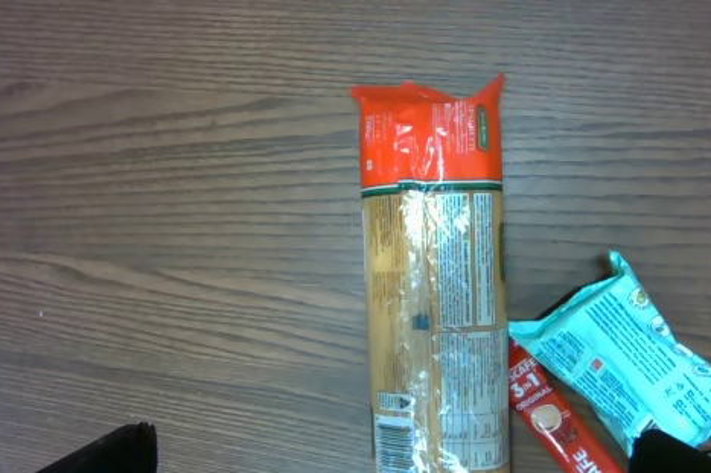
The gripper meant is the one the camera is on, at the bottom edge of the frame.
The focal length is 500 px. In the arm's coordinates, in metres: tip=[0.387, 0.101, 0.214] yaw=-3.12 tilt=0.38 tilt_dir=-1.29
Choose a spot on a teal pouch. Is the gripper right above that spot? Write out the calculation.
Teal pouch: at (602, 341)
Going straight down, the gripper lands at: (431, 313)
Gap right in the picture ~ 0.096 m
Gap up in the picture ~ -0.015 m
Picture right, in the arm's axes = (cos(yaw), sin(yaw)) = (cos(-3.12), sin(-3.12)) = (-1.000, -0.022)
Picture up, in the arm's axes = (-sin(yaw), cos(yaw)) = (0.022, -1.000)
Move = gap right * picture right + gap up * picture up = 0.096 * (-1.000, -0.022) + (-0.015) * (0.022, -1.000) = (-0.096, 0.013) m
Goal = tip + move = (0.387, 0.101) + (-0.096, 0.013) = (0.291, 0.114) m
Distance to move = sqrt((-0.096)**2 + 0.013**2) = 0.097 m
Lined up (within 0.02 m)? 0.097 >= 0.02, so no
